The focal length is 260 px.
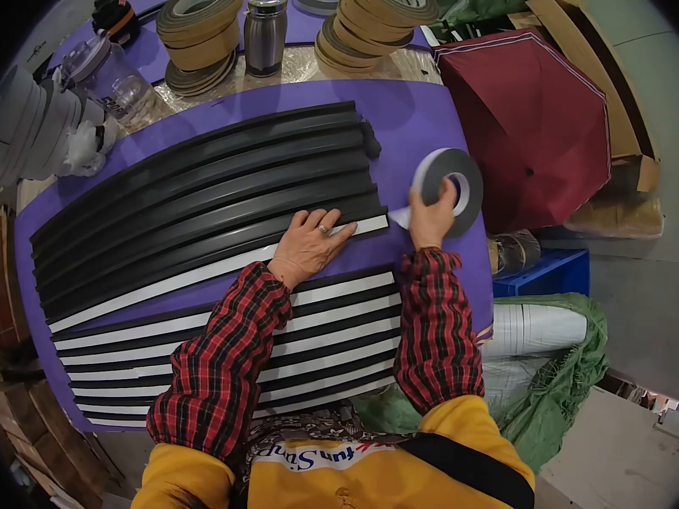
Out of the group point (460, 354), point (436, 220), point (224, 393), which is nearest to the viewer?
point (224, 393)

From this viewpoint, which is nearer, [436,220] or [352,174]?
[436,220]

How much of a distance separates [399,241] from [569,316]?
2.047ft

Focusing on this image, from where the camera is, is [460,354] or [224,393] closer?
[224,393]

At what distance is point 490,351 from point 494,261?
0.43m

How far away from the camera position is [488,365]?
0.84 m

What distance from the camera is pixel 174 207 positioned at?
0.37 metres

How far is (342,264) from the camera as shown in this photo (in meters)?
0.44

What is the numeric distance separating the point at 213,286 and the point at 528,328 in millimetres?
819

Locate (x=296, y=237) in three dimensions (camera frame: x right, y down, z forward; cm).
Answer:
(-6.3, -2.6, 37.7)

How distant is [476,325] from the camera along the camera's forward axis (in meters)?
0.50

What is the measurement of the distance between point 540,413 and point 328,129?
2.998 ft

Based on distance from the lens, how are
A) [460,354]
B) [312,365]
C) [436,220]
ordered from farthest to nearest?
[312,365] > [436,220] > [460,354]

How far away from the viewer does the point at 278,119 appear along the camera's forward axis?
38.4cm

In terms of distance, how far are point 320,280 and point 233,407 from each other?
0.846 feet

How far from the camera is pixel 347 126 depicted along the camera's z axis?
405 millimetres

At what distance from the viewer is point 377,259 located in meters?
0.44

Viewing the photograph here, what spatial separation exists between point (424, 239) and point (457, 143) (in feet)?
0.91

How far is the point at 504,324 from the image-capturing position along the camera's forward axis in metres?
0.66

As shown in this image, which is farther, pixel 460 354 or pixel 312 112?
pixel 312 112

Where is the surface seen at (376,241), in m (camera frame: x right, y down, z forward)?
(0.064, -0.023, 0.448)

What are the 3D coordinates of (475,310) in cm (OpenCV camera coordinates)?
(28.9, 11.7, 49.6)

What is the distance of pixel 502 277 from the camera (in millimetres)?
961
